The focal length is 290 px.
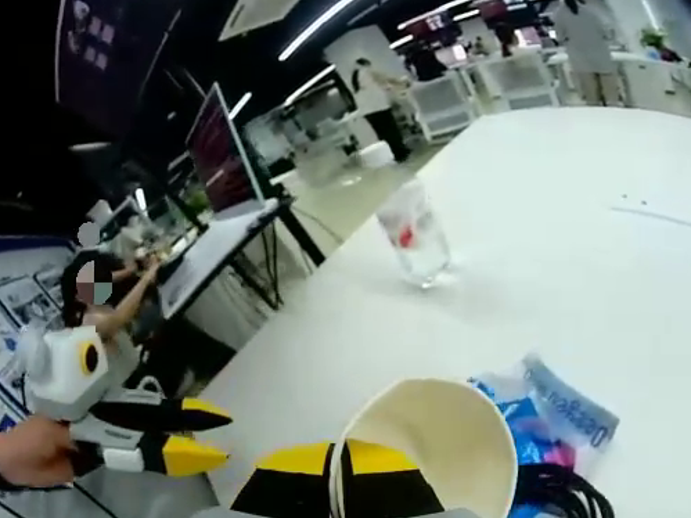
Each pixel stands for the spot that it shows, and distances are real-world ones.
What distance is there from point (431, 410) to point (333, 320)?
0.298 metres

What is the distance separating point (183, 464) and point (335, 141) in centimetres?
467.8

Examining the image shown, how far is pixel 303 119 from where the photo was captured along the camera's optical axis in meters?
4.441

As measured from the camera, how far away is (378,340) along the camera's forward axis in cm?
32.3

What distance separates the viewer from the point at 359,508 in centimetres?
5.3

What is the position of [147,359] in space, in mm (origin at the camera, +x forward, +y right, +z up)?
(1119, -956, -453)

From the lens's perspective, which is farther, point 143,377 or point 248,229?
point 143,377

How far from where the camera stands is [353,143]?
4153 mm

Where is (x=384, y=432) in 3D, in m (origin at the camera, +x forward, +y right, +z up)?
(0.107, 0.017, -0.072)

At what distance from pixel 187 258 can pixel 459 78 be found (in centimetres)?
255.6

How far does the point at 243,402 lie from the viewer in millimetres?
351

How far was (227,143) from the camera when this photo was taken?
457mm

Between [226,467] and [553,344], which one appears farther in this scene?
[226,467]

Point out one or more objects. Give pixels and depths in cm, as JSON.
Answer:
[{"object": "paper cup", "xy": [428, 448], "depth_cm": 10.8}]

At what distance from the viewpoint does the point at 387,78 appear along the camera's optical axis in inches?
112.27

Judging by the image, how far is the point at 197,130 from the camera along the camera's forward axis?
546 mm

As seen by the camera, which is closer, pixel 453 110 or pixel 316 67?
pixel 453 110

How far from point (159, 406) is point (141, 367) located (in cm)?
122.6
